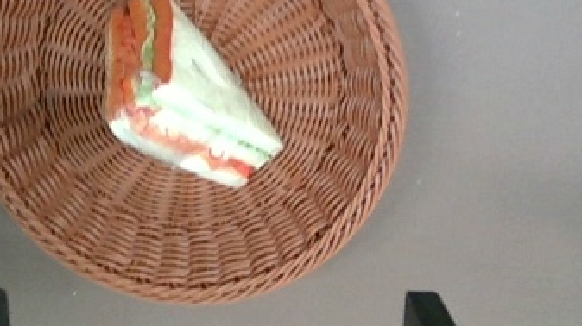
(1) If the left and right halves of the photo were swapped, would the sandwich end up in the left half?
Solution: no
(2) Say someone nudges the sandwich straight away from the middle of the picture. Would it slide right or left?
Solution: left
